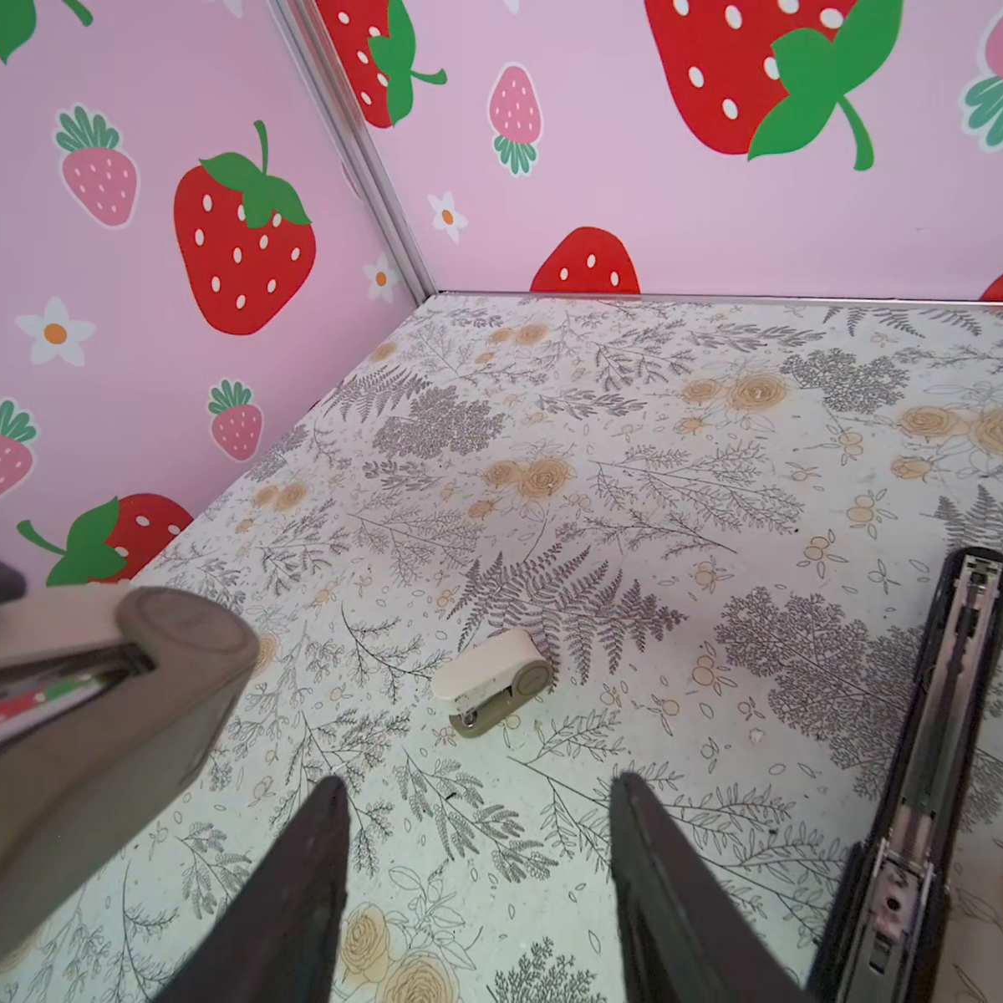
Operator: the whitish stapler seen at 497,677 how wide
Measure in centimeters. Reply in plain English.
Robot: Width-wise, the whitish stapler seen at 497,677 comes in at 5.5 cm.
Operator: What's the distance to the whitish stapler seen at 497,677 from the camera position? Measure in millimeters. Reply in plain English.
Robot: From where the picture was taken, the whitish stapler seen at 497,677 is about 311 mm away.
